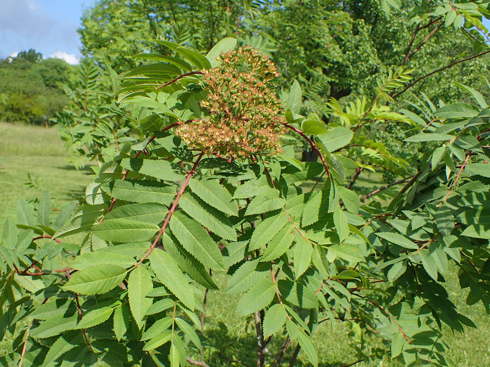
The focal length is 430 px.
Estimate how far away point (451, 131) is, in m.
0.43
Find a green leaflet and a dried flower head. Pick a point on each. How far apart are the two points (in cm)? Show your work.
Green leaflet: at (140, 191), depth ~ 35.8 cm
Dried flower head: at (238, 108), depth ~ 36.3 cm
Gap in the image plane ~ 10.7 cm
Depth gap = 36.3 - 35.8 = 0.5 cm
Total distance = sqrt(gap in the image plane**2 + depth gap**2) = sqrt(10.7**2 + 0.5**2) = 10.7 cm
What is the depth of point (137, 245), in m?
0.34
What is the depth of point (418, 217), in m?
0.42
